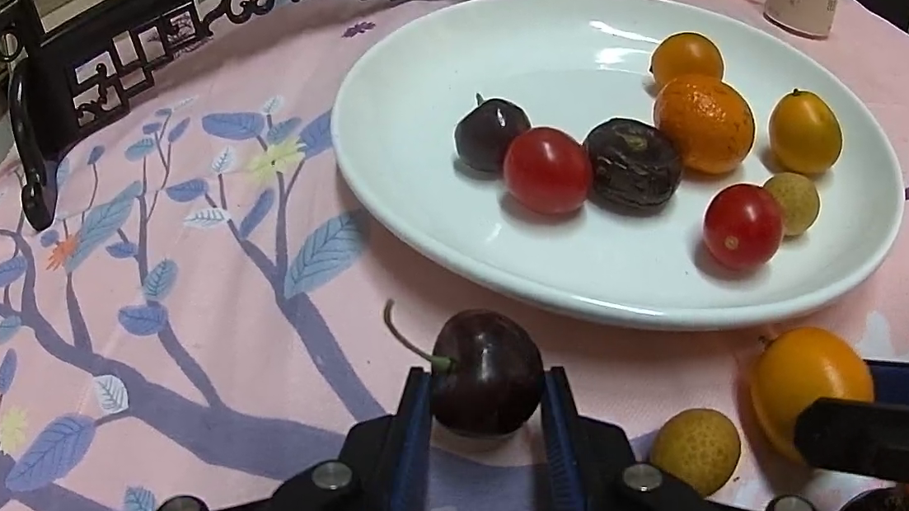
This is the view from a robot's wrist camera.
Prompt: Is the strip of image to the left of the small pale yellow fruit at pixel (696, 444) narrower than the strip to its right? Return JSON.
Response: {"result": "no"}

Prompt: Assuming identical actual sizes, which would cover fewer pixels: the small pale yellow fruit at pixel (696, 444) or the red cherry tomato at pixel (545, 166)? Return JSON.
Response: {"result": "the red cherry tomato"}

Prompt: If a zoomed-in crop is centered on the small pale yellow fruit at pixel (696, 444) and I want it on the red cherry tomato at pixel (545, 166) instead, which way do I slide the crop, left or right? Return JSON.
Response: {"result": "left"}

